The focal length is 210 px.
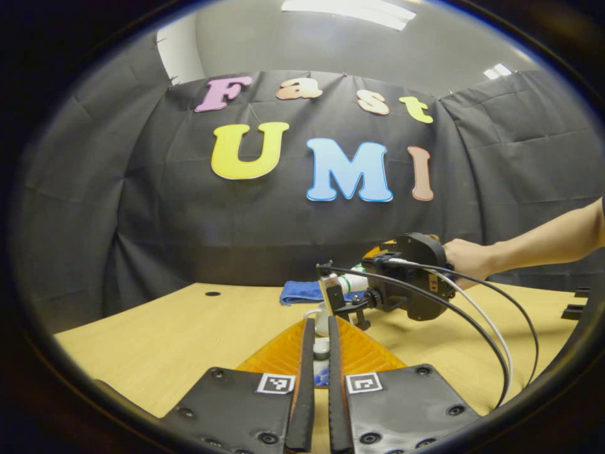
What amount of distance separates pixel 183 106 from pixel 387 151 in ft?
3.784

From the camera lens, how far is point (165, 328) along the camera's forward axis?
0.315 m

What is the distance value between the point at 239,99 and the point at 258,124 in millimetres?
265

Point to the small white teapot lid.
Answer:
(321,348)

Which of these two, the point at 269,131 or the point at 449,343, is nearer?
the point at 449,343

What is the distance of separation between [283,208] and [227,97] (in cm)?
80.0

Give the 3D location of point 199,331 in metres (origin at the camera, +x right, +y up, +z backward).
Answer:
(-0.225, -0.249, -0.333)

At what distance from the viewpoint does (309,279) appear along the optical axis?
2.488 ft

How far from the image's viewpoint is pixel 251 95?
2.726ft

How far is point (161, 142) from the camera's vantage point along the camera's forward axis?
0.768 metres

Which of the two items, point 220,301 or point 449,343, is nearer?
point 449,343

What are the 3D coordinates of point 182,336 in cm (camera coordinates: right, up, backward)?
(-25.1, -24.7, -29.7)

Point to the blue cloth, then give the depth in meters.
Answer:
(302, 292), 0.587 meters

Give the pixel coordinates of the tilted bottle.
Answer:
(353,282)

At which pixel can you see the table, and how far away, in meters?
[165,334], 0.286 meters

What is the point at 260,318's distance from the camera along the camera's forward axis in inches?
17.34

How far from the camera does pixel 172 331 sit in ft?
1.005

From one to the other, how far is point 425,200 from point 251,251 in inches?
31.57

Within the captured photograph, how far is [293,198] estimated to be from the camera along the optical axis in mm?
773

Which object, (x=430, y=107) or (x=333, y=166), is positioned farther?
(x=430, y=107)

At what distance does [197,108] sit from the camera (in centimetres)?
80.5
